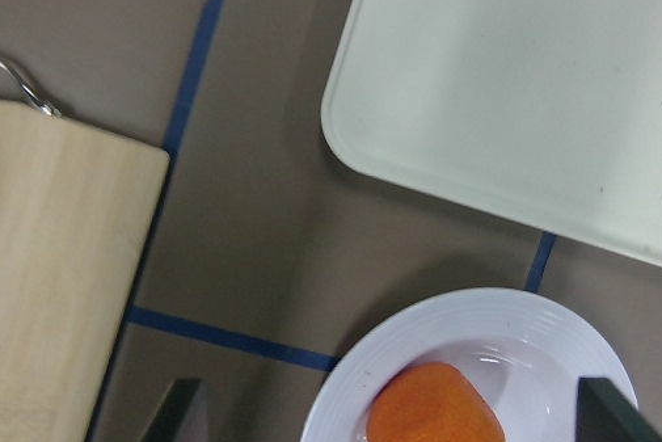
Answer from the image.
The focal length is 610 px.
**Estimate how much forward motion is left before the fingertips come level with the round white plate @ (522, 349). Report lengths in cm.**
21

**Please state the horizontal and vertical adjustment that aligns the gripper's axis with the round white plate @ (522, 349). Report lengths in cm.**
right by 10 and down by 7

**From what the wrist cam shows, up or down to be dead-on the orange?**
down

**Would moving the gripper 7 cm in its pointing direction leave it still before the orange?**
yes

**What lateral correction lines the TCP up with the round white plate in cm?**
right by 10

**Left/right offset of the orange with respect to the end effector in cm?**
right by 4

